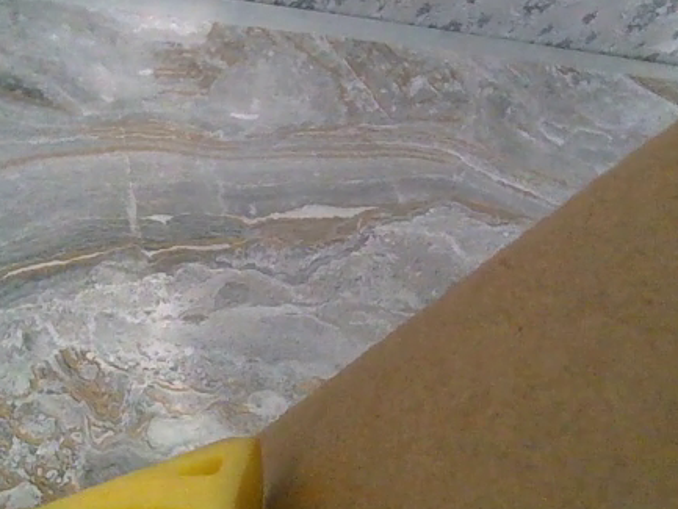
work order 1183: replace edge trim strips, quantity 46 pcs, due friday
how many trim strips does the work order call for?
46 pcs
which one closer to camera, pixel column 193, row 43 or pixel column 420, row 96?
Pixel column 193, row 43.
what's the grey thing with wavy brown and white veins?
it's a marble-look stone surface.
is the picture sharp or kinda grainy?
it's a bit soft and grainy, with washed-out colours.
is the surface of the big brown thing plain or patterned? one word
plain
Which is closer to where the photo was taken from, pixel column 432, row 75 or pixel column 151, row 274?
Pixel column 151, row 274.
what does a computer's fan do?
it moves air through the computer to keep its parts from overheating.
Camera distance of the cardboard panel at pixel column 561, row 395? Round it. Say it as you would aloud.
Five centimetres.
